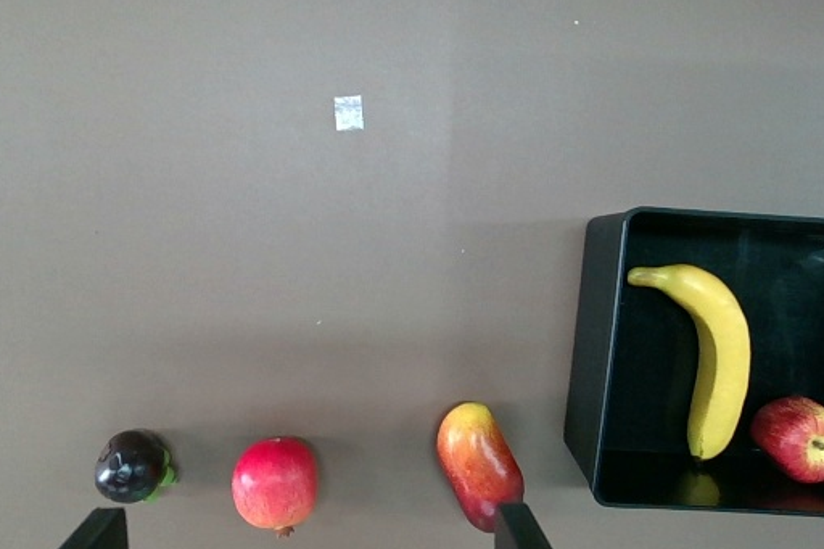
You're looking through the wrist camera. How would you move to aim straight at the small white scrap seen at [346, 107]? (Unit: centimetres)
0.3 to the right, then 18.3 up
Approach-axis distance from fingertips to the small white scrap seen at [346, 107], please. (Unit: centimetres) Just the number.
40.3
